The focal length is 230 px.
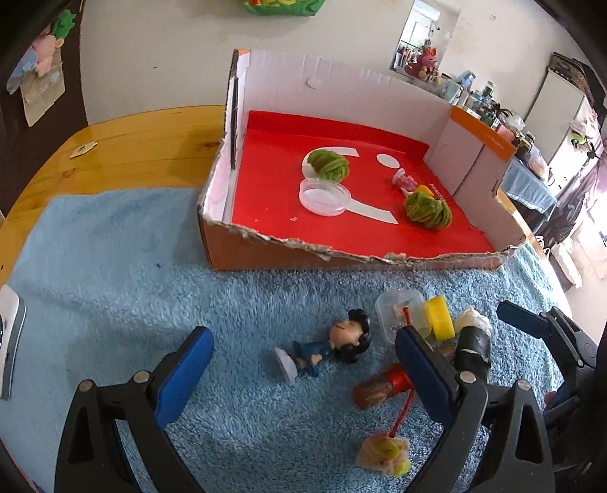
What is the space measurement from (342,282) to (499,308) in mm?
146

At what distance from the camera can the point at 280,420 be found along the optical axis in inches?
3.80

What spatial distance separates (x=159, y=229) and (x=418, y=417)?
21.5 cm

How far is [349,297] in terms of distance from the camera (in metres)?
0.145

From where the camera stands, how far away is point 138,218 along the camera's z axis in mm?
148

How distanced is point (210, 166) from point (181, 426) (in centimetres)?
22.0

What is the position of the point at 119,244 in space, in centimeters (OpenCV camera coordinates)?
(-13.7, -1.4, 13.2)

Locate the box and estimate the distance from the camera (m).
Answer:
[265,254], 0.117 m

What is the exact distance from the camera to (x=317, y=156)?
0.194 m

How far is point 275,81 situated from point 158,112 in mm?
256

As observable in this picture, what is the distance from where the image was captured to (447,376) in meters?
0.066

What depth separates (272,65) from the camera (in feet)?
0.607

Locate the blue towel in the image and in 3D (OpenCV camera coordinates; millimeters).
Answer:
[113, 242], at (-144, -15, 132)

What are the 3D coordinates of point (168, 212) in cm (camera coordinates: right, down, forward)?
(-10.7, -4.0, 15.7)

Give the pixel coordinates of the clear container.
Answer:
[394,310]

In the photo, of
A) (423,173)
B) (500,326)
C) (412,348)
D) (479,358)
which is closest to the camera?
(412,348)

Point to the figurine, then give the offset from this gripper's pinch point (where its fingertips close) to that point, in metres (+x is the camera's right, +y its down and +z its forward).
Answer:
[326, 347], offset (0.011, 0.007, -0.020)

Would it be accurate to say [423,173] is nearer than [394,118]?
No

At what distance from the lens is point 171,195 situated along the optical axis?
168mm

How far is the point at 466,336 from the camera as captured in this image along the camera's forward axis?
12.3 centimetres

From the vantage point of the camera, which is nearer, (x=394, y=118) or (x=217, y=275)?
(x=217, y=275)
